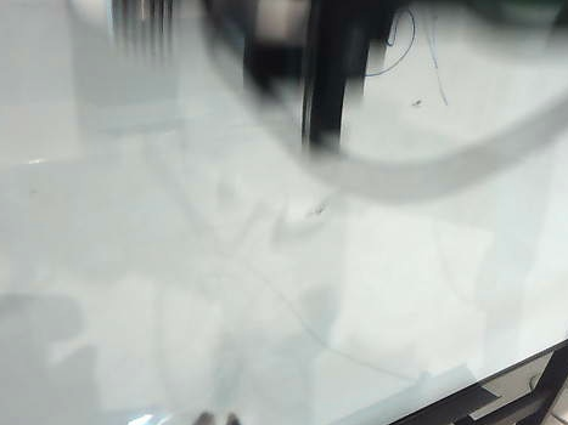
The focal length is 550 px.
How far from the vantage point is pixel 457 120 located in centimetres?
46.0

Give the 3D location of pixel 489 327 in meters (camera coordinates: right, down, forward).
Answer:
(0.247, 0.139, 0.672)

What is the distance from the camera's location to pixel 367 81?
387 millimetres

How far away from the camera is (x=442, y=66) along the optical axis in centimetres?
42.0

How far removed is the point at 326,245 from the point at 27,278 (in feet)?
0.732

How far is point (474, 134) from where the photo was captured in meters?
0.480

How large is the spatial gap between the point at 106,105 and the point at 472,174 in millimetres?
341

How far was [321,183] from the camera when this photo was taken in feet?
1.347

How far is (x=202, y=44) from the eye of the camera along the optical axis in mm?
310

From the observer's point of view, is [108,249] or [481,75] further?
[481,75]

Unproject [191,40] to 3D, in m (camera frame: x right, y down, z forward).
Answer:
(-0.051, -0.095, 0.305)

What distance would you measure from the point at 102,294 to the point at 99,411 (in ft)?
0.337

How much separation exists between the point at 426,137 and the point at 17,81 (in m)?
0.304

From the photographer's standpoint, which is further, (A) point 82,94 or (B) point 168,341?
(B) point 168,341

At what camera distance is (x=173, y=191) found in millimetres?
345

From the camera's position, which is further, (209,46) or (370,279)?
(370,279)

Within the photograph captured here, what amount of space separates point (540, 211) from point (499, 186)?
0.326 feet

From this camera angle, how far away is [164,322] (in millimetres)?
392

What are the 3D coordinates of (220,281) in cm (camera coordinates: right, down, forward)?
(-4.6, 5.0, 40.3)

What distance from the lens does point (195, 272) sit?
0.386 metres

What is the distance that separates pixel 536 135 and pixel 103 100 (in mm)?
411
